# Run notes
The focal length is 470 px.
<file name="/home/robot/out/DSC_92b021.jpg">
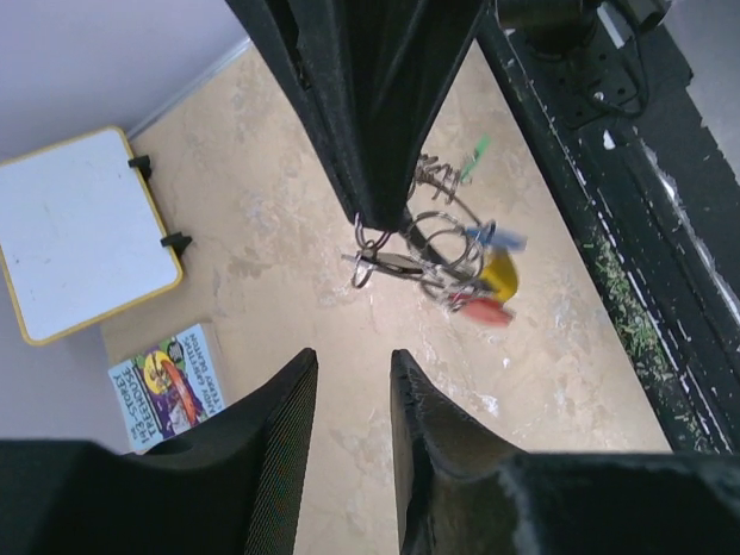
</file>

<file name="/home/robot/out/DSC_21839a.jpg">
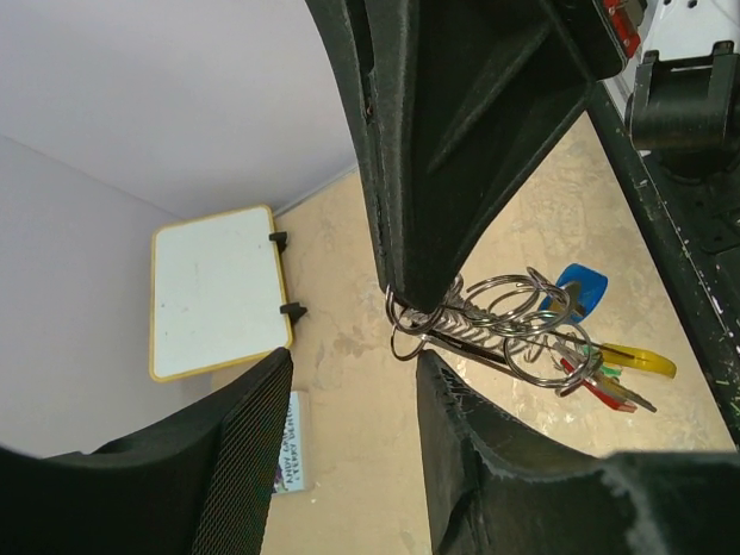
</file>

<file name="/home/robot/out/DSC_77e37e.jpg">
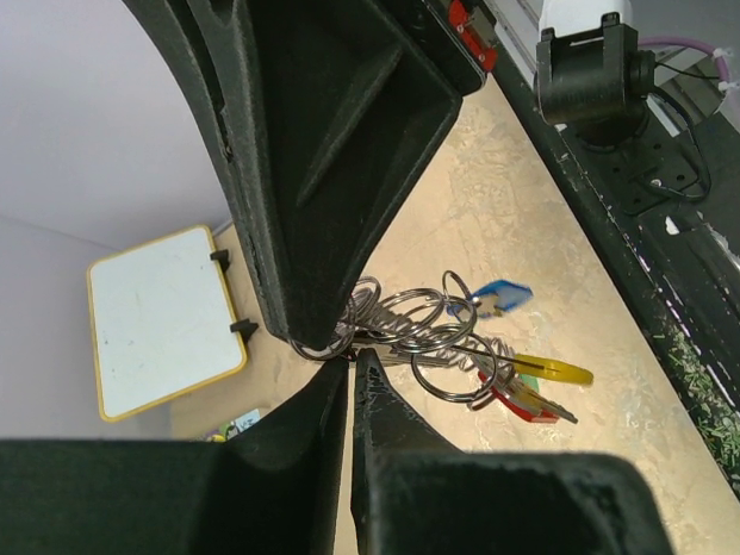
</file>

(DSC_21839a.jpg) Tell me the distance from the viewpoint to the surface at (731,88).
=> 13.0 inches or so.
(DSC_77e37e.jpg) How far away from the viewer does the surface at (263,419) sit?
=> The surface at (263,419) sits about 3.5 inches away.
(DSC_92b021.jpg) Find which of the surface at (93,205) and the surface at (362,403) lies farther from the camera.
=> The surface at (93,205) is deeper.
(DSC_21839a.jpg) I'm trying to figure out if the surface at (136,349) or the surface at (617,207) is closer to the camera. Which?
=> The surface at (617,207), it seems.
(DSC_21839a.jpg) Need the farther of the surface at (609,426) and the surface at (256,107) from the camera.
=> The surface at (256,107), it's more distant.
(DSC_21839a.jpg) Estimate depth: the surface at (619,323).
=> It's roughly 17.9 inches from the lens.
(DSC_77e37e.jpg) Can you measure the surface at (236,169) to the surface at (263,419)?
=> Straight line: 2.4 inches.
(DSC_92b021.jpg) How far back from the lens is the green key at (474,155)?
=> 20.0 inches from the camera.
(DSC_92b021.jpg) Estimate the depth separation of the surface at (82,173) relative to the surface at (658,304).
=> Around 11.1 inches, I think.
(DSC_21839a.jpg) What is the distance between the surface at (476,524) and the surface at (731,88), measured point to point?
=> Looks like 15.7 inches.
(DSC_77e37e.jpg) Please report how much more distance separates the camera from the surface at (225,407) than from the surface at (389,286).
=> Just about 4.7 inches.
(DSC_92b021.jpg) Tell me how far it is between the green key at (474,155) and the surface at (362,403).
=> They're about 12.2 inches apart.
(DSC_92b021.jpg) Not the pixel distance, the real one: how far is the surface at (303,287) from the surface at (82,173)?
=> Looks like 15.8 inches.
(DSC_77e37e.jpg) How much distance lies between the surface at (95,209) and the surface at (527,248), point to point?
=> The distance is about 27.7 inches.
